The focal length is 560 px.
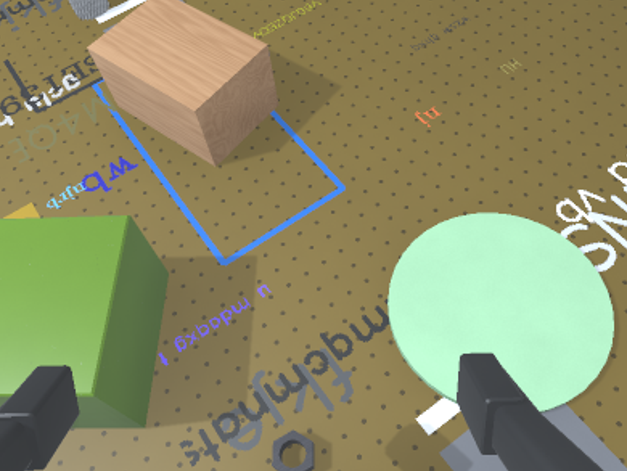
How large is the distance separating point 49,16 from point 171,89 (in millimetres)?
167

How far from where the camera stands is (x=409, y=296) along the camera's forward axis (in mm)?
253

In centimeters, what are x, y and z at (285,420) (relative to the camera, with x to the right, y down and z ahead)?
(-1.2, 7.8, 23.3)

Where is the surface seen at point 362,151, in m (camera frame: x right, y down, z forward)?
(0.026, -0.044, 0.304)

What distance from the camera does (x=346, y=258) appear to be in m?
0.27

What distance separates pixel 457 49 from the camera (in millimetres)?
338

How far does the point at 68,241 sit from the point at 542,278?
8.03 inches

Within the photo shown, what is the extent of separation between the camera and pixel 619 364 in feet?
0.77

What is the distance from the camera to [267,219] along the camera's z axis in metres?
0.29

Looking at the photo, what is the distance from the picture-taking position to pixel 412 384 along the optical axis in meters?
0.24

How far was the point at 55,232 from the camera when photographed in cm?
22.7

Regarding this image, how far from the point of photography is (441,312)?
0.813ft

